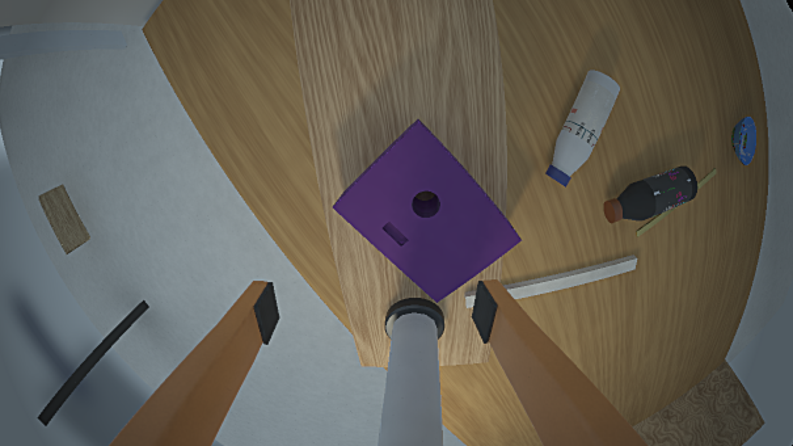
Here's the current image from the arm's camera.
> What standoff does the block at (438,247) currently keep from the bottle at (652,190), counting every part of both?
138 millimeters
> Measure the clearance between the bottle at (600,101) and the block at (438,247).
70 millimeters
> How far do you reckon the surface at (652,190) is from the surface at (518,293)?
238 millimeters
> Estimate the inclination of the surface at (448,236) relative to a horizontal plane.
0 degrees
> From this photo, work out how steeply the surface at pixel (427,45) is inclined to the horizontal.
0 degrees
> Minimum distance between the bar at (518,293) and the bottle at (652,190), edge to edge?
79 millimeters
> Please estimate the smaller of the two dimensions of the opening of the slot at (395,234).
12 millimeters
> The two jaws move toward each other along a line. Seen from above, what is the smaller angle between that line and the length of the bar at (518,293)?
14 degrees
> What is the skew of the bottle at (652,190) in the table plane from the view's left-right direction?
19 degrees
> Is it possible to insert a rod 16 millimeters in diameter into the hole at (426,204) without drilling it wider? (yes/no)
yes
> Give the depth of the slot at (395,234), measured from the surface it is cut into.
6 millimeters
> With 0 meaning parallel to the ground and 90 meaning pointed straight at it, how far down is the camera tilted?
66 degrees
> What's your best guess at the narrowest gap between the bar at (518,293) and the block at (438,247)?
47 millimeters
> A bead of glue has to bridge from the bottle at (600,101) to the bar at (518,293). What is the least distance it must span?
141 millimeters
